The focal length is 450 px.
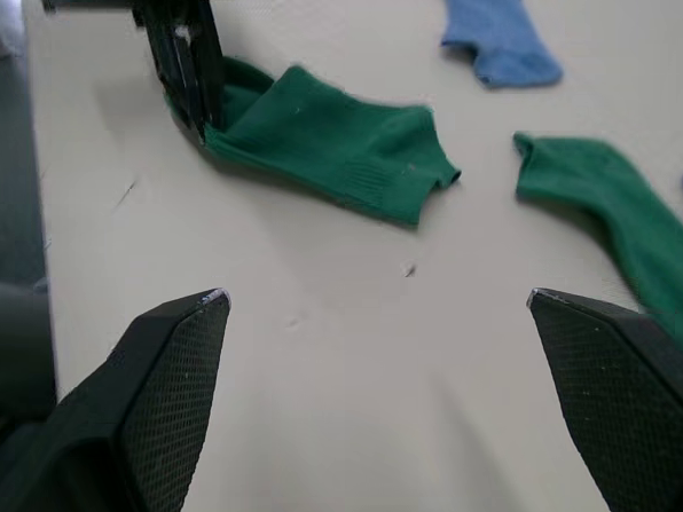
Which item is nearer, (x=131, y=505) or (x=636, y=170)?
(x=131, y=505)

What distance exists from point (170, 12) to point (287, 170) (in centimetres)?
10.6

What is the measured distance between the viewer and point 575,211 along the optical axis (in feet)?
0.887

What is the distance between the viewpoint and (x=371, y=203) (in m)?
0.249

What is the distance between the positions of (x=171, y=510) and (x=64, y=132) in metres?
0.253

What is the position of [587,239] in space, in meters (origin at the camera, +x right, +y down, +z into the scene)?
(0.144, -0.009, 0.260)

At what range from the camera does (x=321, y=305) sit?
0.211 meters

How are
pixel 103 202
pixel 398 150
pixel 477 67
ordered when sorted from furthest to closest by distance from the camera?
1. pixel 477 67
2. pixel 398 150
3. pixel 103 202

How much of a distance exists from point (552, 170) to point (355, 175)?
4.78 inches

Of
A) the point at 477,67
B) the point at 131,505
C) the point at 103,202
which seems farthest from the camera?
the point at 477,67

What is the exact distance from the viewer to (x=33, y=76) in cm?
27.8

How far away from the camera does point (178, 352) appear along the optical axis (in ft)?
0.240

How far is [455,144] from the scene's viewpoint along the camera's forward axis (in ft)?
0.946

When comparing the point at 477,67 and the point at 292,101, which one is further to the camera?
the point at 477,67

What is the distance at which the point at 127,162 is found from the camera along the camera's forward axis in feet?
0.812

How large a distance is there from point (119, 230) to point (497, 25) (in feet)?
1.079

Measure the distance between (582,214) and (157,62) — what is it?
0.266 metres

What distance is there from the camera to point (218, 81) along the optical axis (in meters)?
0.253

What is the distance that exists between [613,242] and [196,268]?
0.748 feet

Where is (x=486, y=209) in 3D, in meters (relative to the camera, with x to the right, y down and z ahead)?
(0.085, -0.028, 0.261)

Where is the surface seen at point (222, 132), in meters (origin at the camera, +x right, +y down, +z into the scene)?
(-0.067, -0.070, 0.254)

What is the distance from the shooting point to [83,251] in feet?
0.701

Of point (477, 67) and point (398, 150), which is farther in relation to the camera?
point (477, 67)
